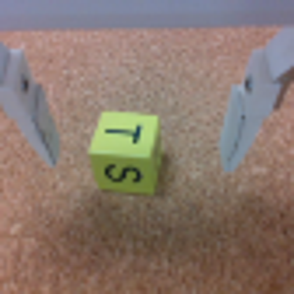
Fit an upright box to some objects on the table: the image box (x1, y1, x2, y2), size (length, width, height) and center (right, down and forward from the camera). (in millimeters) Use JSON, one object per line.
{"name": "yellow-green letter cube", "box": [88, 112, 161, 196], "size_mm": [37, 35, 34], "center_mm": [-11, 5, 222]}

